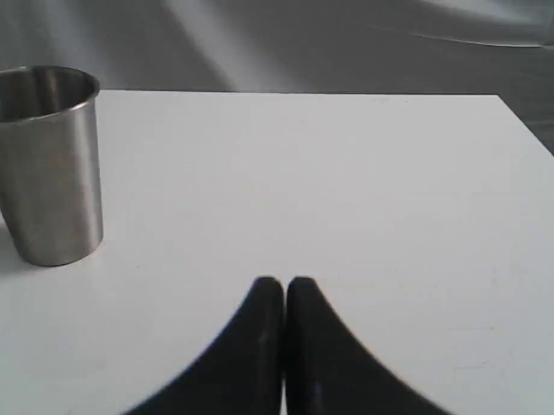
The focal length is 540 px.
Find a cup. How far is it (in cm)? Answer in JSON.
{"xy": [36, 167], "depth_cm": 34.2}
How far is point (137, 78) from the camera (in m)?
1.040
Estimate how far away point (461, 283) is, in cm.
40.8
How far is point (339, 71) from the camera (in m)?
1.050
